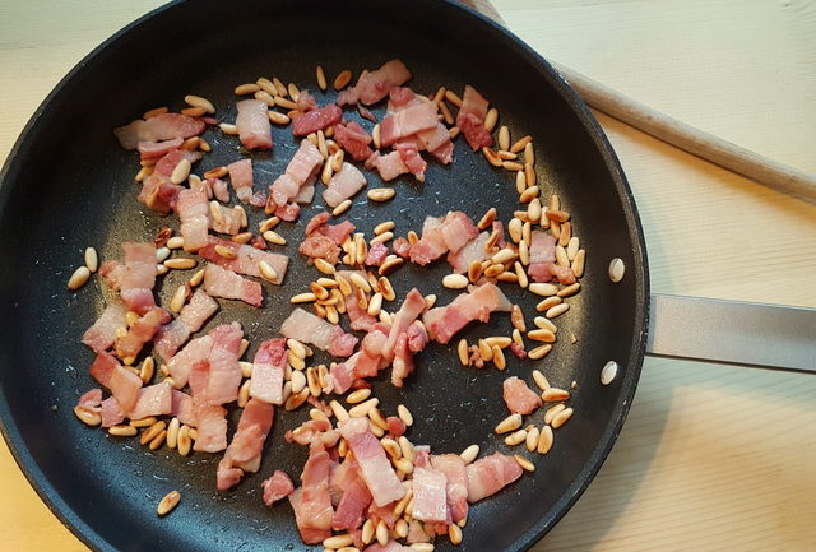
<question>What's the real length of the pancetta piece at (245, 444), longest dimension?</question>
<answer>43mm</answer>
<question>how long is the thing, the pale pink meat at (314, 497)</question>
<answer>44mm</answer>
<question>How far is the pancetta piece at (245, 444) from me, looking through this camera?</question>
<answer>495mm</answer>
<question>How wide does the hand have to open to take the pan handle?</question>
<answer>27mm</answer>
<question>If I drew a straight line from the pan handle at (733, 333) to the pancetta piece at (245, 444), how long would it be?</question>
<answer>219mm</answer>
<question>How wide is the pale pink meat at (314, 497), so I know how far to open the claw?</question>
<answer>18mm</answer>
